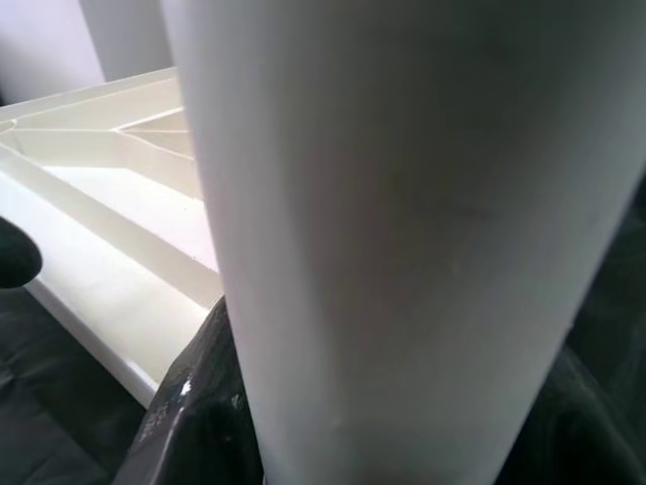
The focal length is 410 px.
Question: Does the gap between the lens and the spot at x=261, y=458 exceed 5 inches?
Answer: No.

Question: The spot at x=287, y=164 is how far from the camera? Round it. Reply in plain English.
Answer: The distance from the camera to the spot at x=287, y=164 is 2 inches.

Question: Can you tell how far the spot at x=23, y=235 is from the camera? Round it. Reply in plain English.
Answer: The range from the camera to the spot at x=23, y=235 is 5 inches.

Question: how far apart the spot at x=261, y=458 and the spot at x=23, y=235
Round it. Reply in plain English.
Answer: The actual distance between the spot at x=261, y=458 and the spot at x=23, y=235 is close to 4 inches.

